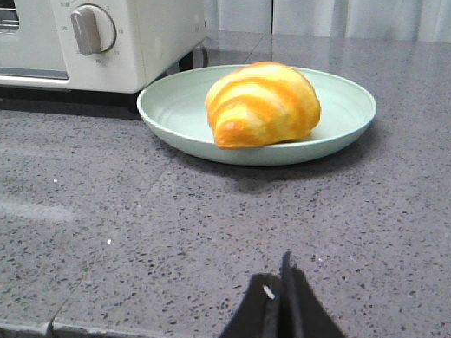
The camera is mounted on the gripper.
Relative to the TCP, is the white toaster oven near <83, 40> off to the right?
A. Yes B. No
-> B
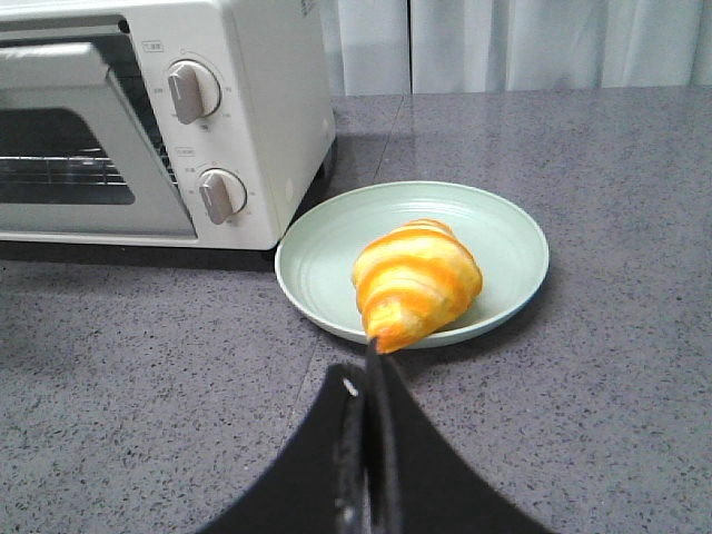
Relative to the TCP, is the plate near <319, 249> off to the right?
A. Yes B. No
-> B
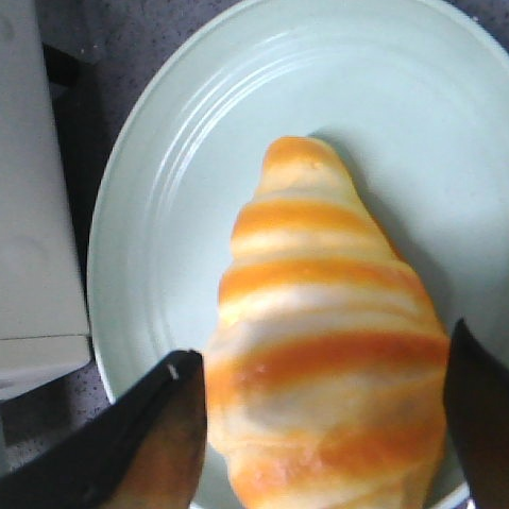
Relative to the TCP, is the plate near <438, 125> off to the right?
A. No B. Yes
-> B
